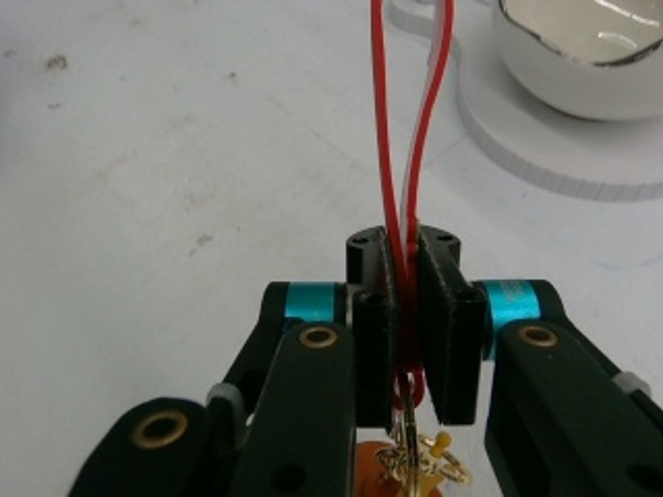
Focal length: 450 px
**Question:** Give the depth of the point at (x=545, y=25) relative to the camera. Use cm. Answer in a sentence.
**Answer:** It's roughly 27.2 centimetres from the lens.

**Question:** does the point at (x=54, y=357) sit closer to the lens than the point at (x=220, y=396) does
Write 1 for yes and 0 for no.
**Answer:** 0

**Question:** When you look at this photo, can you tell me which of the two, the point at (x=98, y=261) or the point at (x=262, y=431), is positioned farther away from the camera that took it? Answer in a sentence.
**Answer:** The point at (x=98, y=261), it's more distant.

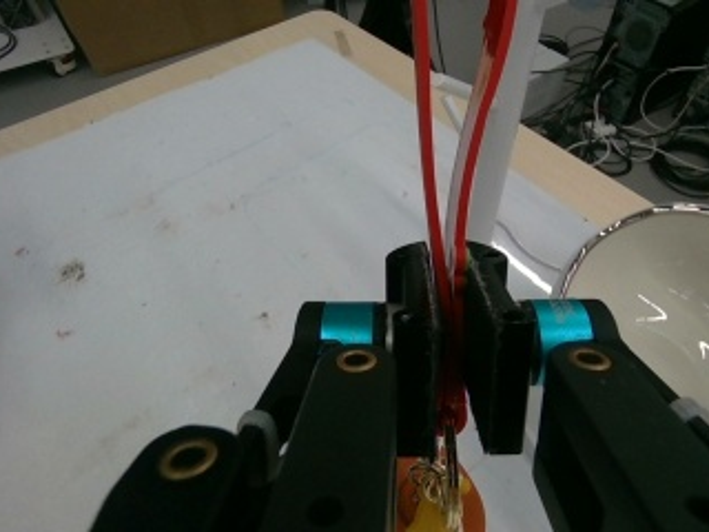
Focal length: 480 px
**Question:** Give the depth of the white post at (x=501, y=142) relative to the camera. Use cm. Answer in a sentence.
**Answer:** It's roughly 26.8 centimetres from the lens.

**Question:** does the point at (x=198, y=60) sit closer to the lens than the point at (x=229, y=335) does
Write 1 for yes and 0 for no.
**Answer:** 0

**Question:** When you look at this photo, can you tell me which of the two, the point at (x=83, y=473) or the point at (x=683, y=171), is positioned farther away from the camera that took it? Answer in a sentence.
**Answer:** The point at (x=683, y=171), it's more distant.

